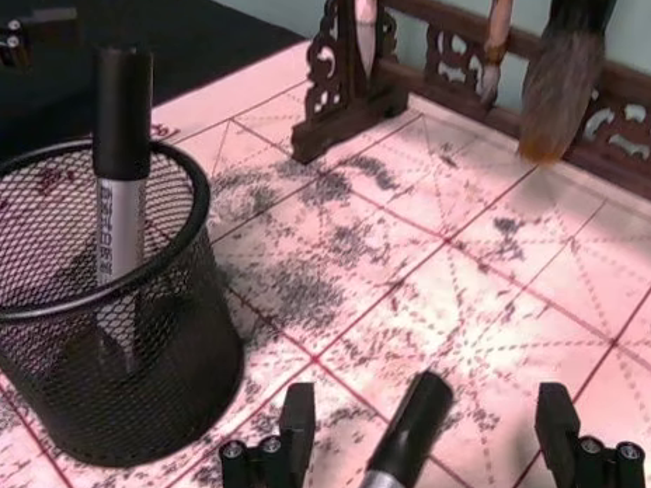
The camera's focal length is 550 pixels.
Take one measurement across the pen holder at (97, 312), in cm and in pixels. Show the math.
Real span: about 12.5 cm
Edge pixels: (59, 145), (126, 464)
Span in the image = sqrt((126 - 59)^2 + (464 - 145)^2) = 326 px
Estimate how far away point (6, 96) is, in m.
0.41
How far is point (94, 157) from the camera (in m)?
0.20
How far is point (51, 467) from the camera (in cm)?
21.2
